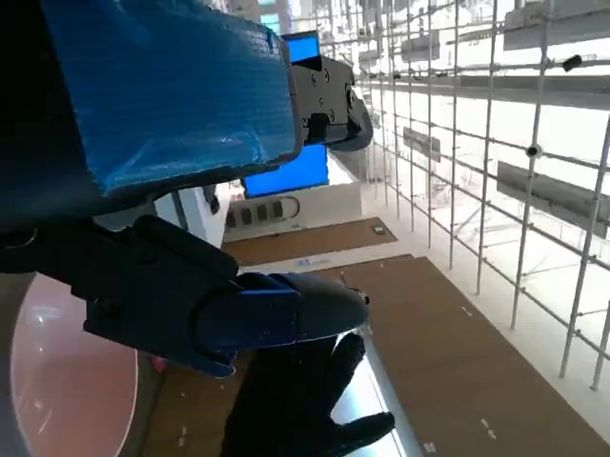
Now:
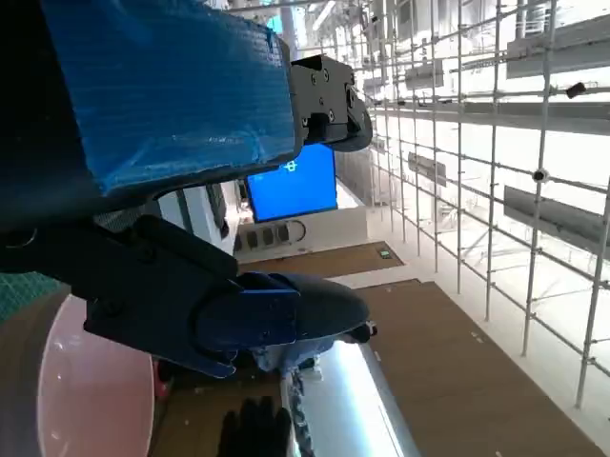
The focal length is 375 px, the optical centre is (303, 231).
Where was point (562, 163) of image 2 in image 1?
[557, 138]
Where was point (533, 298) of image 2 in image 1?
[523, 273]
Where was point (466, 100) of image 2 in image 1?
[462, 73]
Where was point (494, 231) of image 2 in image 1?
[486, 207]
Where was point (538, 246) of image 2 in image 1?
[529, 221]
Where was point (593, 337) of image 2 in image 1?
[579, 310]
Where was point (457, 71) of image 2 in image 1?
[454, 43]
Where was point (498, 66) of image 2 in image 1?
[496, 37]
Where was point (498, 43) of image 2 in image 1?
[496, 13]
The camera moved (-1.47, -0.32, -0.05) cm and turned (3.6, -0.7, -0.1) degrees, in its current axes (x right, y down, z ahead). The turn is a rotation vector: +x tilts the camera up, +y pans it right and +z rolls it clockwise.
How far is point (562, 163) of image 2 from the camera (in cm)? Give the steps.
Same point in image 1: (557, 138)
Lens distortion: small
With the camera's turn undone = (557, 138) rotated by (-3.6, 0.7, 0.1) degrees = (560, 162)
Shift in x = 560 - 562 = -2 px, too small to triangulate
Depth by eye ~ 247.9 cm
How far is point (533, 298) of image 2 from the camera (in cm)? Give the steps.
Same point in image 1: (523, 273)
Lens distortion: small
With the camera's turn undone = (523, 273) rotated by (-3.6, 0.7, 0.1) degrees = (531, 298)
Shift in x = 531 - 533 = -2 px, too small to triangulate
Depth by eye ~ 298.9 cm
